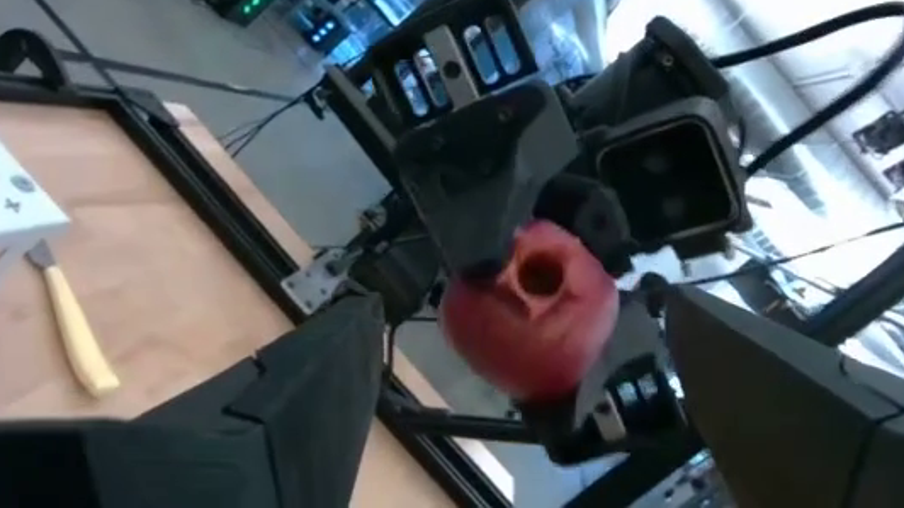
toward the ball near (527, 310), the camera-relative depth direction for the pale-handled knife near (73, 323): closer
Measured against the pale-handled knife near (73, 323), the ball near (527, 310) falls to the right in the image.
